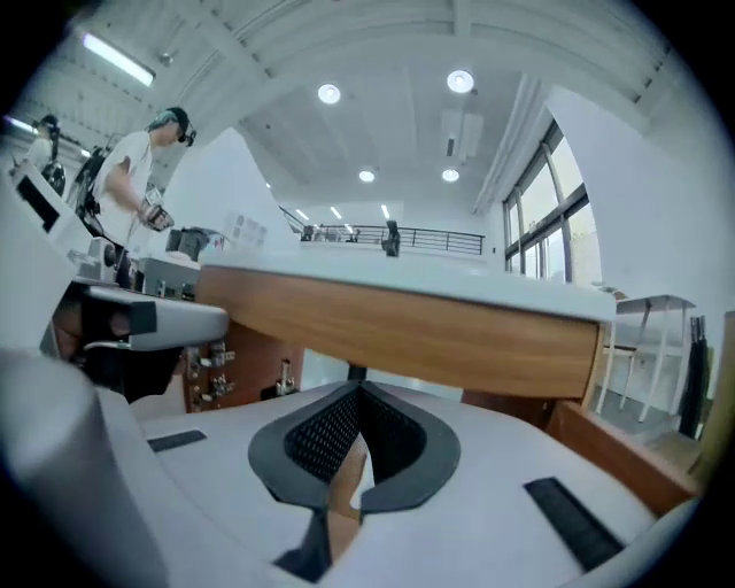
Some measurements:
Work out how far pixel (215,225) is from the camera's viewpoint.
259.1 cm
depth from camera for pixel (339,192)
678.9 cm
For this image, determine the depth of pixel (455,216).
579.2 cm
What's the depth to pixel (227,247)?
221.2 cm
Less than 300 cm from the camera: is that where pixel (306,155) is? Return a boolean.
false
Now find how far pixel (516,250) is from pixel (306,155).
762.0 cm
